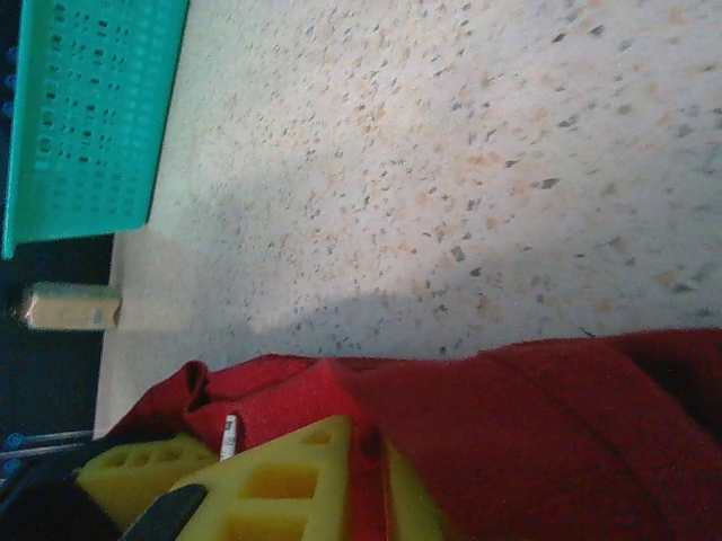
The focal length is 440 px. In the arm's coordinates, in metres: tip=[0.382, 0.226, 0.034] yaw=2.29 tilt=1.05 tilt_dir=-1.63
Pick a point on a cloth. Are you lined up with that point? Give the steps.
Cloth: at (584, 438)
Spot straight below the gripper: (371, 438)
Gap right in the image ~ 0.044 m
Gap up in the image ~ 0.005 m
Image right, in the arm's axes = (cos(yaw), sin(yaw)) = (cos(2.29), sin(2.29)) = (-0.659, 0.752)
Image up, in the arm's axes = (-sin(yaw), cos(yaw)) = (-0.752, -0.659)
Move = gap right * image right + gap up * image up = 0.044 * (-0.659, 0.752) + 0.005 * (-0.752, -0.659) = (-0.033, 0.030) m
Target = tip + move = (0.382, 0.226) + (-0.033, 0.030) = (0.349, 0.256) m
Length of the move = sqrt((-0.033)**2 + 0.030**2) = 0.045 m
Lined up (within 0.02 m)? 0.045 >= 0.02, so no
